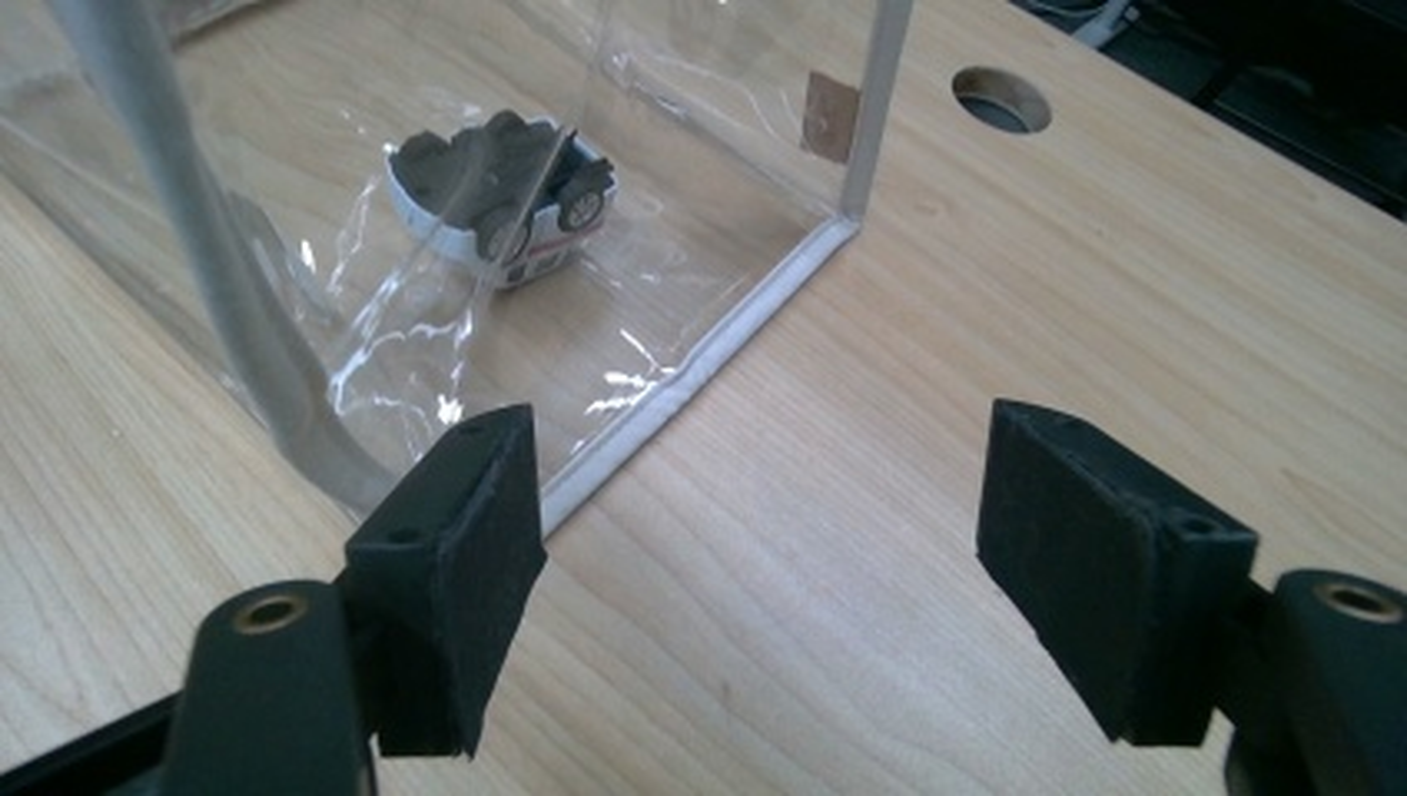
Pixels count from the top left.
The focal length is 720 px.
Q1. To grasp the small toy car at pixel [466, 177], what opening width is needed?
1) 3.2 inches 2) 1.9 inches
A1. 2

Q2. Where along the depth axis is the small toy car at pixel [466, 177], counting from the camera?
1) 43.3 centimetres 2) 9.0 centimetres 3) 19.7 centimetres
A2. 3

